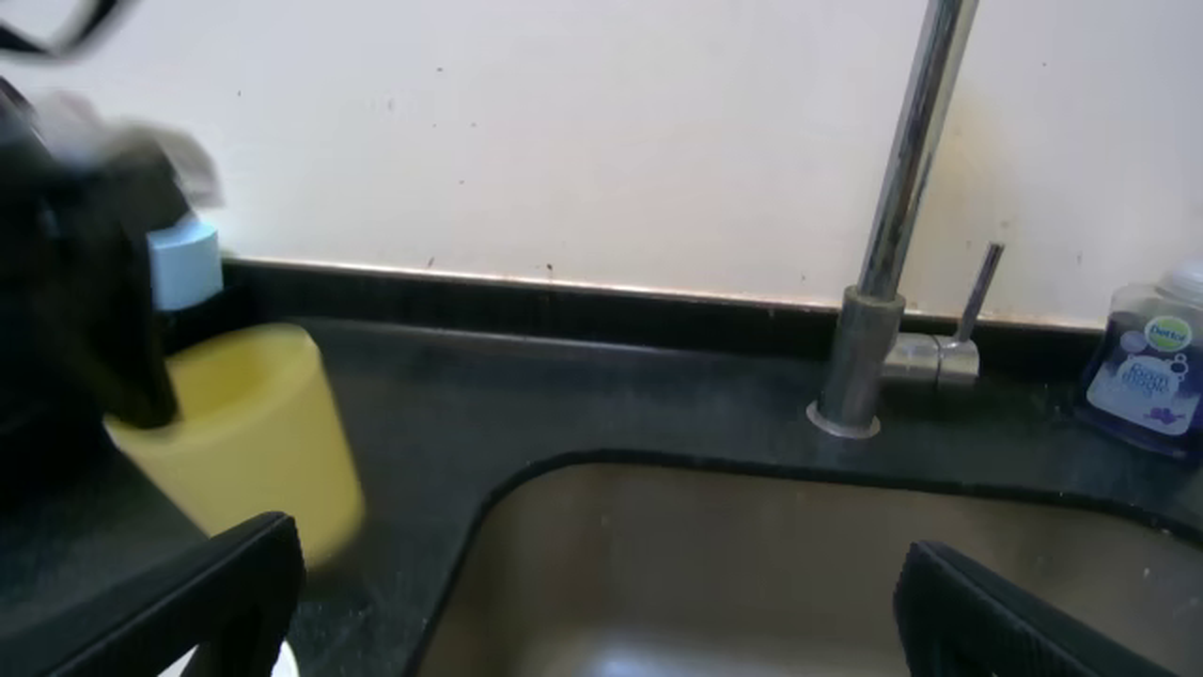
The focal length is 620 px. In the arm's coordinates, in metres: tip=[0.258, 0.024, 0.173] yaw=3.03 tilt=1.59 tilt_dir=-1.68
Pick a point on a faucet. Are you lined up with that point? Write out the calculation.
Faucet: at (878, 354)
Spot straight below the gripper: below the image
Error right in the image ≈ 0.169 m
Error up in the image ≈ 0.270 m
Image right, in the arm's axes = (cos(yaw), sin(yaw)) = (cos(3.03), sin(3.03)) = (-0.994, 0.111)
Image up, in the arm's axes = (-sin(yaw), cos(yaw)) = (-0.111, -0.994)
Move = error right × image right + error up × image up = 0.169 × (-0.994, 0.111) + 0.270 × (-0.111, -0.994) = (-0.198, -0.250) m
Goal = tip + move = (0.258, 0.024) + (-0.198, -0.250) = (0.060, -0.226) m
Distance to move = √((-0.198)² + (-0.250)²) = 0.319 m
Lined up (within 0.02 m)? 0.319 ≥ 0.02, so no
